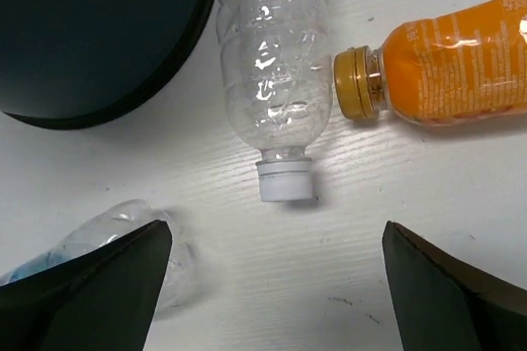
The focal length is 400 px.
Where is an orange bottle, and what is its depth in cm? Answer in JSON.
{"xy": [486, 50], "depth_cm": 18.3}
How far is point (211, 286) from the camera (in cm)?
26.8
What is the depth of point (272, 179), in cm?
22.1
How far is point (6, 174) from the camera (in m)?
0.30
